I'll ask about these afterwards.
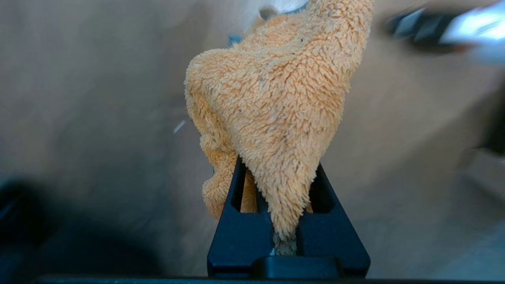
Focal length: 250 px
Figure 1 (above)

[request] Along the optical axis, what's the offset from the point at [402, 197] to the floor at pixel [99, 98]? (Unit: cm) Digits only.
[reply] -17.8
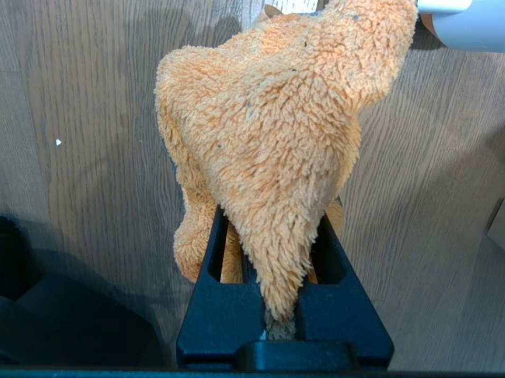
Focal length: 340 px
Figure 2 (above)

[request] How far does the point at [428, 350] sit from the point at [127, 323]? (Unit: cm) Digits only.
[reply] 48.0
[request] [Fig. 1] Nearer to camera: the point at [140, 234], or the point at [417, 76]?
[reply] point at [417, 76]
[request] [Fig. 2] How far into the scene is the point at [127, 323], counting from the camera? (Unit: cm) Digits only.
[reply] 49.0
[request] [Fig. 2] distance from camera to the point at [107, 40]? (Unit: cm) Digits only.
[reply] 34.3
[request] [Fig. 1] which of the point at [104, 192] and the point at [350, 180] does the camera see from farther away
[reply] point at [350, 180]
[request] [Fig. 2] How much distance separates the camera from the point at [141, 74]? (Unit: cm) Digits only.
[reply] 36.0
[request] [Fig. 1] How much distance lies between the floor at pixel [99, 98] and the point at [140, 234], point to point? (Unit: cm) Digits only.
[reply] 27.6
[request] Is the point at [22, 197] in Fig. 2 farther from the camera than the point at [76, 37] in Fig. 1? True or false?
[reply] true
